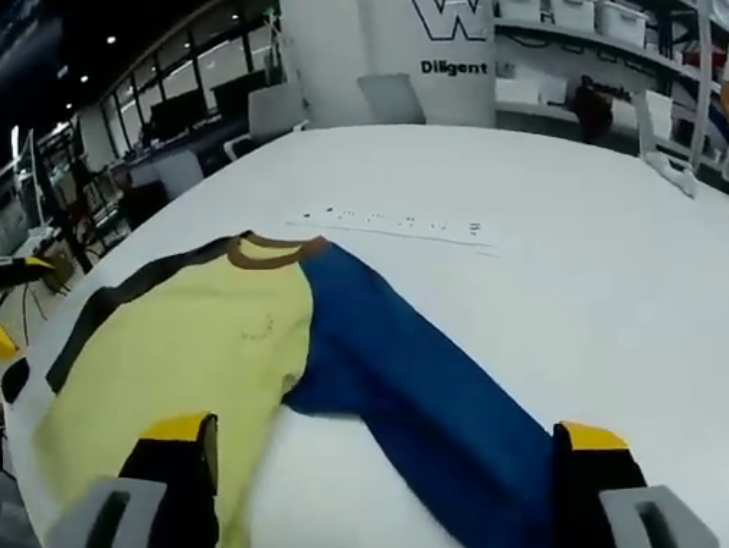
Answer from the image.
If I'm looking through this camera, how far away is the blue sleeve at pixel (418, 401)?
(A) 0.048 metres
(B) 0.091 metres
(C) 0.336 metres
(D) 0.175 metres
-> D
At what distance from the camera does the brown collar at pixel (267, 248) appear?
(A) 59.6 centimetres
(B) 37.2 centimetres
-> B
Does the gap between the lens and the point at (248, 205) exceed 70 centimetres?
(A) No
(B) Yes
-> A
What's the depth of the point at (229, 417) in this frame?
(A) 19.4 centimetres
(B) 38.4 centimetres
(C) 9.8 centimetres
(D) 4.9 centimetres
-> A
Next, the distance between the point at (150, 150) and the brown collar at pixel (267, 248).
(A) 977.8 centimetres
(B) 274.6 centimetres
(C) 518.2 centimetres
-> B
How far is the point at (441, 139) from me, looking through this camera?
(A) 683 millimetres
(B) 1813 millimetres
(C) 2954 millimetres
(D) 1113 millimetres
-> A
